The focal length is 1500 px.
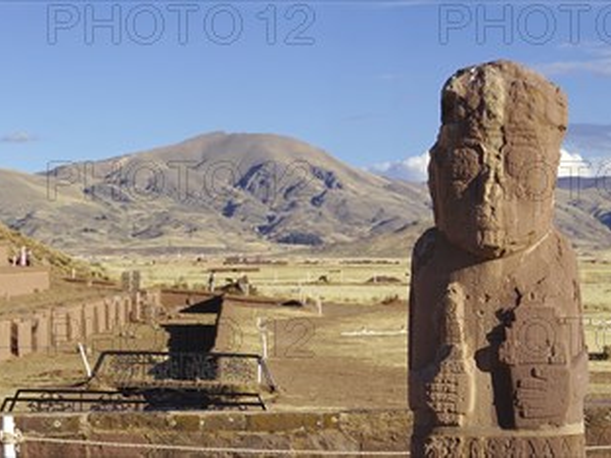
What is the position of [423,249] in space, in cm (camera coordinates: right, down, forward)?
(63, 11, 801)

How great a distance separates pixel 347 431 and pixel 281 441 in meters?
0.52

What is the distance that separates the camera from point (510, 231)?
764 centimetres

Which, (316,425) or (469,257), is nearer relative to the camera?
(469,257)

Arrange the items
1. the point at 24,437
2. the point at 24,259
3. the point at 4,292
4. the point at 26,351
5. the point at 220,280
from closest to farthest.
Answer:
the point at 24,437
the point at 26,351
the point at 4,292
the point at 24,259
the point at 220,280

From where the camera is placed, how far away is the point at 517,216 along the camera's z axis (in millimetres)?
7653

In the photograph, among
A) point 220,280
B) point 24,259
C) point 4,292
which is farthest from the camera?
point 220,280

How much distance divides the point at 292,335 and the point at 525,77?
27522 mm

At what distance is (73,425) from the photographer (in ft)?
35.8

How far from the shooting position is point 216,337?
2947 centimetres

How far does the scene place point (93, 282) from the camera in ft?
151

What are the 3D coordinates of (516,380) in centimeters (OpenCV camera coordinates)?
(107, 77, 768)

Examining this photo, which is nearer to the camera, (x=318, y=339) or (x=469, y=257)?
(x=469, y=257)

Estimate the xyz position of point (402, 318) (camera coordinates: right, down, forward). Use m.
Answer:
(2.78, 2.56, 43.32)

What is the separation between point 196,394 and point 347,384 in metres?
7.20

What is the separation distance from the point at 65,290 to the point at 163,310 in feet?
18.2

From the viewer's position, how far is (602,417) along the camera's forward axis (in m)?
11.4

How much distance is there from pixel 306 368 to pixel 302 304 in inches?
746

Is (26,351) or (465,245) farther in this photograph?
(26,351)

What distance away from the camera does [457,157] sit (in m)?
7.67

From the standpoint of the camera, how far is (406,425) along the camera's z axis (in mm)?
11334

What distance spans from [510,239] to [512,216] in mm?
120

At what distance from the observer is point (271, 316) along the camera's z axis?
4184 centimetres
